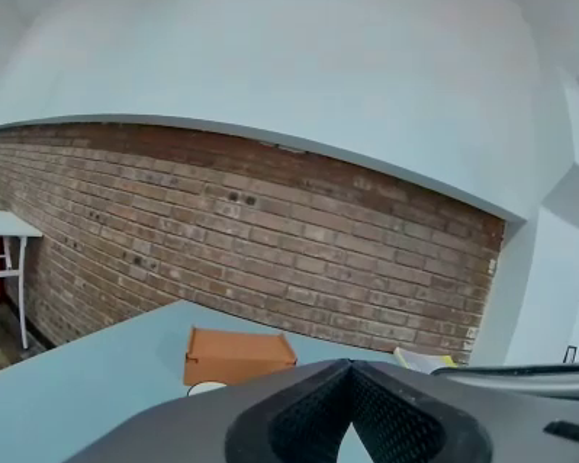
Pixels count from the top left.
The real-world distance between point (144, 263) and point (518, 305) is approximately 149.0 cm.
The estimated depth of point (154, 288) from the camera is 87.9 cm.
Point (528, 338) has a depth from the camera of 43.5 cm.
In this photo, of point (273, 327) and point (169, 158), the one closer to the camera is point (273, 327).
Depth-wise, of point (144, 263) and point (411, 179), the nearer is point (411, 179).
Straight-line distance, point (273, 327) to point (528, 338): 98.8 cm.
